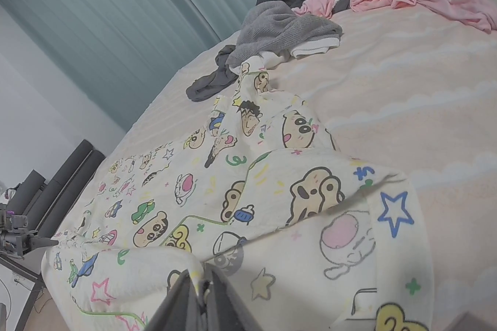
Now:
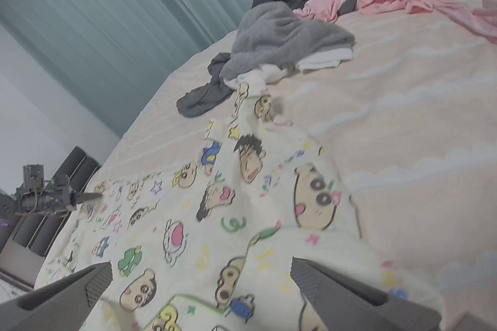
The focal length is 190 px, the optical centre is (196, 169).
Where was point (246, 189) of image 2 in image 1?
[246, 140]
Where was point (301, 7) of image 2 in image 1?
[299, 6]
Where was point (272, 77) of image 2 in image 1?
[270, 62]
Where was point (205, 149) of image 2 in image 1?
[212, 118]
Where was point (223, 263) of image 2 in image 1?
[227, 187]
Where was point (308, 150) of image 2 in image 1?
[294, 103]
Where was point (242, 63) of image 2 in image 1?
[245, 51]
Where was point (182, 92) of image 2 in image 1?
[191, 81]
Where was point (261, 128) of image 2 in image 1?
[259, 98]
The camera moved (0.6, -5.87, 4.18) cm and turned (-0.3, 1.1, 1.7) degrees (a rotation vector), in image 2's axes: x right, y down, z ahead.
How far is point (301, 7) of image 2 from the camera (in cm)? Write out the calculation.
In image 1: (299, 6)
Lens distortion: too large to triangulate
Depth by eye ≈ 32.3 cm
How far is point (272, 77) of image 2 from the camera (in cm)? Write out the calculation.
In image 1: (270, 62)
Lens distortion: too large to triangulate
Depth by eye ≈ 27.3 cm
